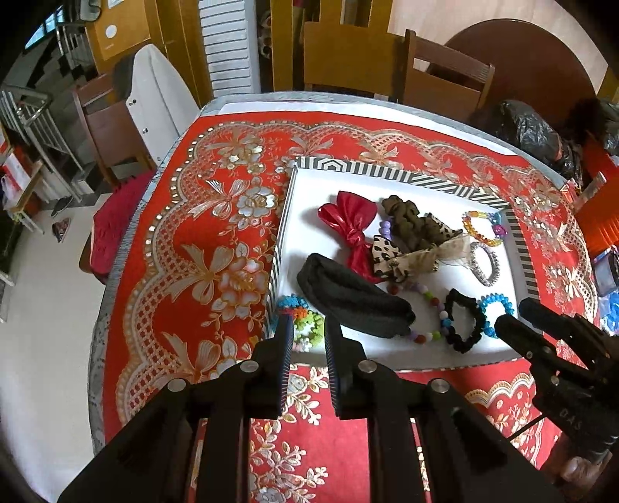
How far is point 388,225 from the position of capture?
0.262 m

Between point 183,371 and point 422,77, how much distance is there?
98.0cm

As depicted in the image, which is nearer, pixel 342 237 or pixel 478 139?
pixel 342 237

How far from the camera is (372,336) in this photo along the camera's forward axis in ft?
0.703

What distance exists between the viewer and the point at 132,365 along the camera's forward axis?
18.4 centimetres

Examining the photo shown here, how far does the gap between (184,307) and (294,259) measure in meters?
0.128

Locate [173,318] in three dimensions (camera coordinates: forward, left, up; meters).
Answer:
(0.213, 0.142, -0.061)

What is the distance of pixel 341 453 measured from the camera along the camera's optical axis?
0.164 meters

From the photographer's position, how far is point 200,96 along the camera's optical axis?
0.789 meters

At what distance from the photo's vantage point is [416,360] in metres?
0.203

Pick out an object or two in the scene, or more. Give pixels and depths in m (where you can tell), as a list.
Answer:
- red bow [350,224]: 0.245 m
- leopard bow [402,255]: 0.219 m
- black plastic bag [534,132]
- black scrunchie [464,321]: 0.221 m
- black pouch [348,298]: 0.192 m

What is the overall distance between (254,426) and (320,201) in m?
0.255

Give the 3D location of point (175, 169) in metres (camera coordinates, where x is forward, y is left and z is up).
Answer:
(0.306, 0.207, 0.139)

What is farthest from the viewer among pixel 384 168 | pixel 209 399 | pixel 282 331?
pixel 384 168

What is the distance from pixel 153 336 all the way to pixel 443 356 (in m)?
0.304

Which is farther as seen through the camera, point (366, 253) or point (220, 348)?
point (366, 253)

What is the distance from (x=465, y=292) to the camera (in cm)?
23.6

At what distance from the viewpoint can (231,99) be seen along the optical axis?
1.356 ft
